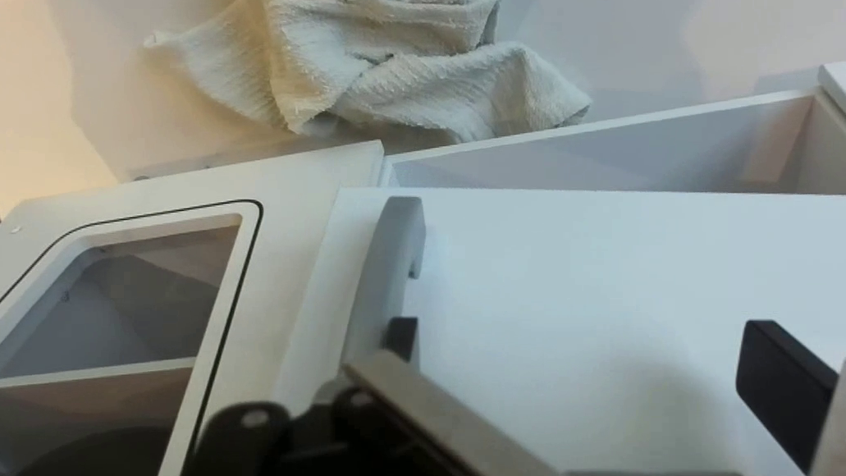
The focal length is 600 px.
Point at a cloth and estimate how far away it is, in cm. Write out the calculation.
Position in the image: (350, 37)
Opposite edges: (162, 48), (528, 48)
Apparent size = 528 - 162 = 366 px
True size ≈ 22.1 cm
Distance from the camera = focal length · true size / apparent size = 600 · 22.1 / 366 = 36.2 cm
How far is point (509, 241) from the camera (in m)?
0.238
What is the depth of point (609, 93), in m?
0.398
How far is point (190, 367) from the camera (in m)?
0.270
